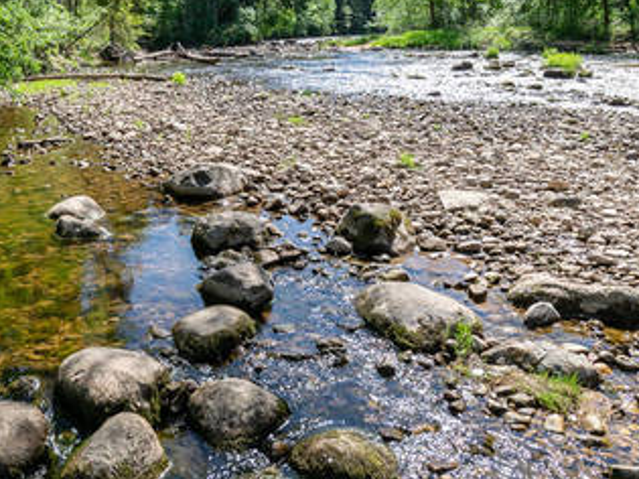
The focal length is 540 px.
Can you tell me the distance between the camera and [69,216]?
244 inches

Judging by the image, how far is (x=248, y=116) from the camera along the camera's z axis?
13.7 metres

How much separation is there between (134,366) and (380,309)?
6.83ft

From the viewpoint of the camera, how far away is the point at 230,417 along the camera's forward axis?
351 centimetres

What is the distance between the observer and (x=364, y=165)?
9184mm

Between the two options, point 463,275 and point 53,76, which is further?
point 53,76

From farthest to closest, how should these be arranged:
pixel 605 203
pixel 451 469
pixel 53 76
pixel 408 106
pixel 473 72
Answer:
pixel 473 72 > pixel 53 76 > pixel 408 106 > pixel 605 203 > pixel 451 469

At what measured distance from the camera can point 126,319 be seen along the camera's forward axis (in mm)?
4653

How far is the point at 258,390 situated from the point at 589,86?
18189mm

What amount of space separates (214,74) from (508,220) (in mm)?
20887

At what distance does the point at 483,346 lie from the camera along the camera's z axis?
4572mm

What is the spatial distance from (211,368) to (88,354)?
0.93 m

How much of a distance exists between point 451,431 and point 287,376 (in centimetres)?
107

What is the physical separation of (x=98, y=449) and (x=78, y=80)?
2011 centimetres

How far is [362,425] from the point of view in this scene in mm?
3723

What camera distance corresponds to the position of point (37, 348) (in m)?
4.11

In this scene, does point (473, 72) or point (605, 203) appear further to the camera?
point (473, 72)

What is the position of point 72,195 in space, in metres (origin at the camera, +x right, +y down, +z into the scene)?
(-3.80, -0.65, 7.55)

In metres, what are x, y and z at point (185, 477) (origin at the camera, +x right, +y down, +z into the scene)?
(-0.80, 1.35, 3.16)

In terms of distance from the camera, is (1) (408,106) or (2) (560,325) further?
(1) (408,106)

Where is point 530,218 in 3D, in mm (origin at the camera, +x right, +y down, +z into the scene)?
(2230, -313, 7049)

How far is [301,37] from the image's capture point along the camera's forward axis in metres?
61.1

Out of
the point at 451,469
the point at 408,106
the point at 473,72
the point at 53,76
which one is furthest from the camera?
the point at 473,72
